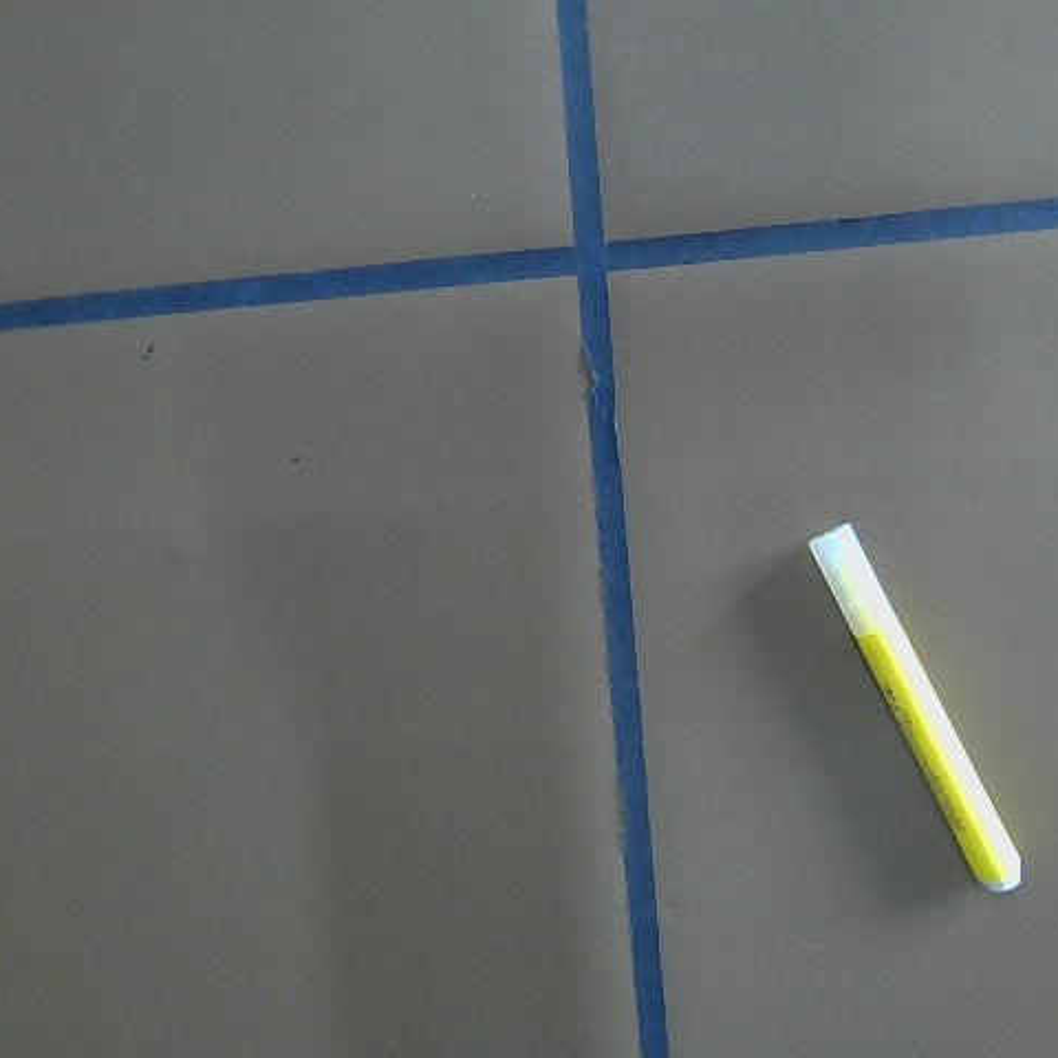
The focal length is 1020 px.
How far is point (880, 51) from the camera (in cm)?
34.3
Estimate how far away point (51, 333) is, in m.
0.362
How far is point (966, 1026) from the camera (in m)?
0.352
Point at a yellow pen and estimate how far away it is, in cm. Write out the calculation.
Pixel: (944, 761)
Endpoints: (829, 531), (1008, 890)
Size in pixels = √((1008 - 829)² + (890 - 531)²) = 401 px
Real size ≈ 13.3 cm
Distance from the camera = focal length · real size / size in pixels = 1020 · 13.3 / 401 = 33.8 cm
